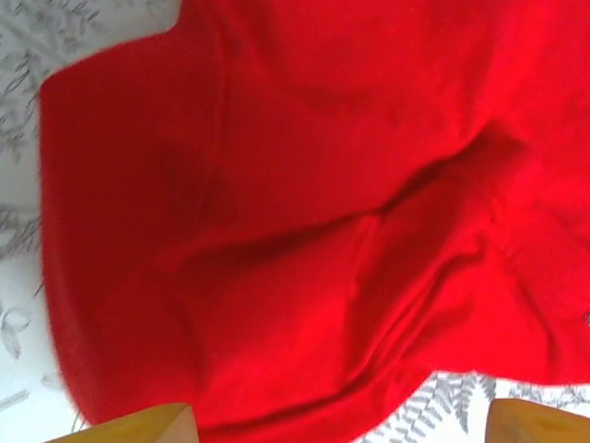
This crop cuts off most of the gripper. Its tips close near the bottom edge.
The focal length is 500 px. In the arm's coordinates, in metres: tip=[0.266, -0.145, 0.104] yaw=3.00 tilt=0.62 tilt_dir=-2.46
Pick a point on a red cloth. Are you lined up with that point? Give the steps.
Red cloth: pixel (395, 155)
Spot straight below the gripper: (246, 349)
Error right in the image ≈ 0.050 m
Error up in the image ≈ 0.063 m
Image right, in the arm's axes = (cos(yaw), sin(yaw)) = (cos(3.00), sin(3.00)) = (-0.990, 0.141)
Image up, in the arm's axes = (-sin(yaw), cos(yaw)) = (-0.141, -0.990)
Move = error right × image right + error up × image up = 0.050 × (-0.990, 0.141) + 0.063 × (-0.141, -0.990) = (-0.058, -0.055) m
Target = tip + move = (0.266, -0.145) + (-0.058, -0.055) = (0.208, -0.200) m
Distance to move = √((-0.058)² + (-0.055)²) = 0.080 m
Lined up (within 0.02 m)? 0.080 ≥ 0.02, so no
